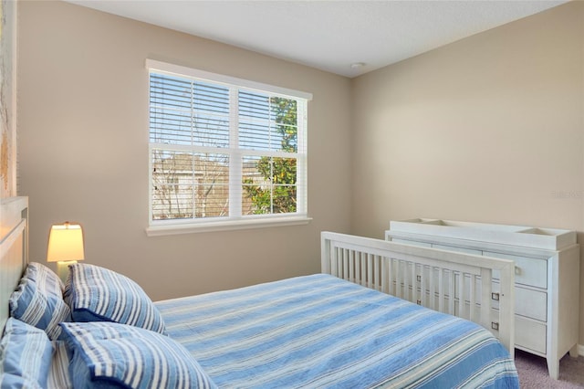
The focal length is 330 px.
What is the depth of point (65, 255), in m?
1.98
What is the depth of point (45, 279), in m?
1.44
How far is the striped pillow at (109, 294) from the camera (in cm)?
125.8
